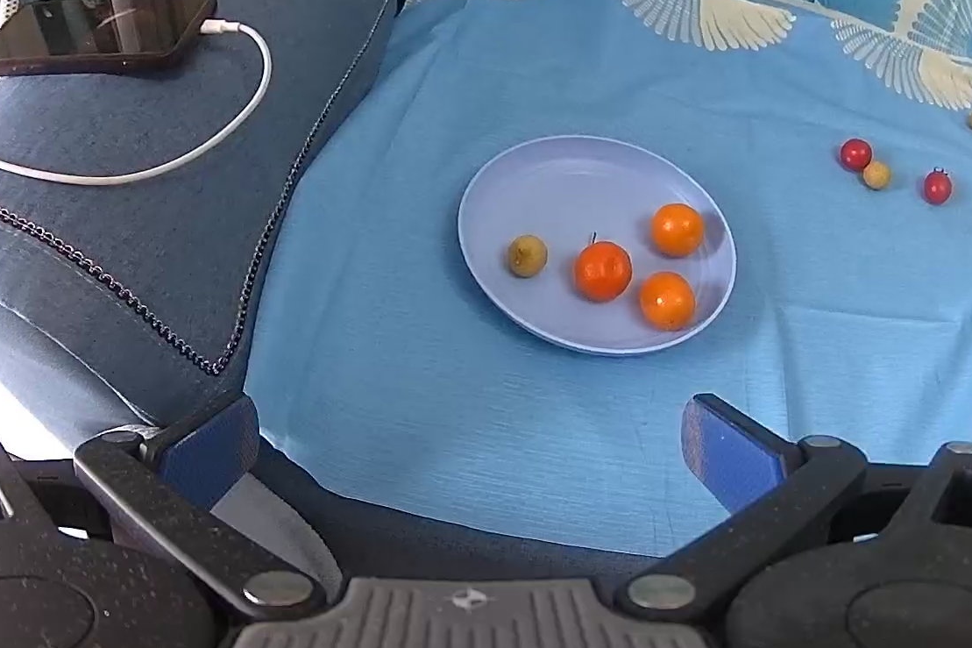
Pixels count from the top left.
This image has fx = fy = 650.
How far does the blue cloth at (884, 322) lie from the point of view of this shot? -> 0.411 m
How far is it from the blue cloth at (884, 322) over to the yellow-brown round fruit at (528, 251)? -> 0.274 m
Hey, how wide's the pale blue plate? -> 0.191 m
